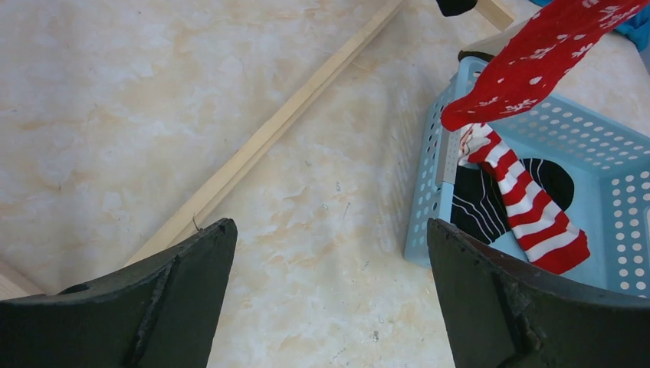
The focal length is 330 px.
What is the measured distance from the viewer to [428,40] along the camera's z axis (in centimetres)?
43.5

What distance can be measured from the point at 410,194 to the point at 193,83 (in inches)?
9.83

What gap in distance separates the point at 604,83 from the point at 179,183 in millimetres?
632

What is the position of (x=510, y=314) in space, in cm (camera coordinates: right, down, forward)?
(4.4, 3.2, 8.0)

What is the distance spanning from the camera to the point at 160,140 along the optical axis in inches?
11.80

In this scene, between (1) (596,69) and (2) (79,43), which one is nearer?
(2) (79,43)

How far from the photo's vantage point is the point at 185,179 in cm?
29.6

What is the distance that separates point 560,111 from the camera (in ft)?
1.186

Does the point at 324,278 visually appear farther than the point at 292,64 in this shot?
No

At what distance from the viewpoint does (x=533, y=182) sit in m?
0.386

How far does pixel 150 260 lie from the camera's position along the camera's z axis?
3.84 inches

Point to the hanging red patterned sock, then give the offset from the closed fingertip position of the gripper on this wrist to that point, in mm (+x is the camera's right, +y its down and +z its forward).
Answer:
[536,61], offset (98, -77, 6)

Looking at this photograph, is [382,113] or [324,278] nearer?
[324,278]

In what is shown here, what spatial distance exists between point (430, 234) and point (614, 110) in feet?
1.812

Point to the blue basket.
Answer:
(429,176)

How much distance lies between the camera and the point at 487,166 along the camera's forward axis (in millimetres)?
361

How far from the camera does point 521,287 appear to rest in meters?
0.076

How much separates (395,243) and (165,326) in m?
0.274

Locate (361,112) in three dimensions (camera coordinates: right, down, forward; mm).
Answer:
(35, -80, 370)
